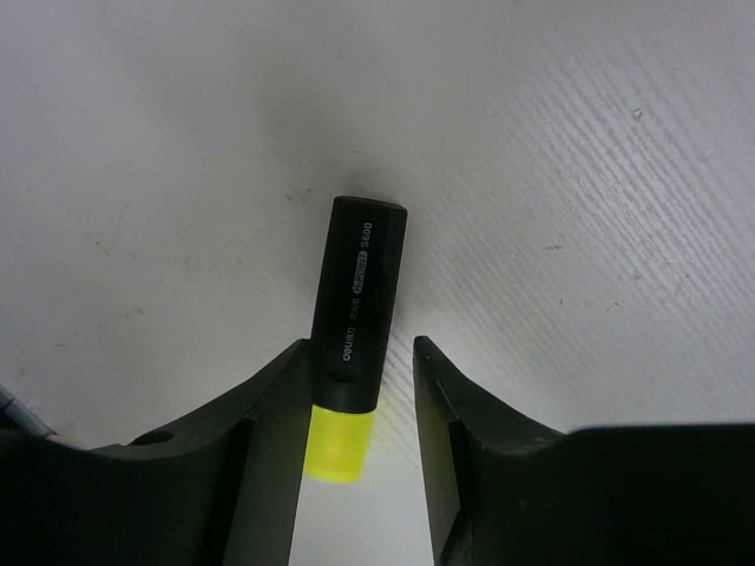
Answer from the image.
Input: Okay, and how long is the highlighter located at 366,230? Round it.
Output: 4 in
Input: open gripper how much for the highlighter located at 366,230? Round it.
Output: 1 in
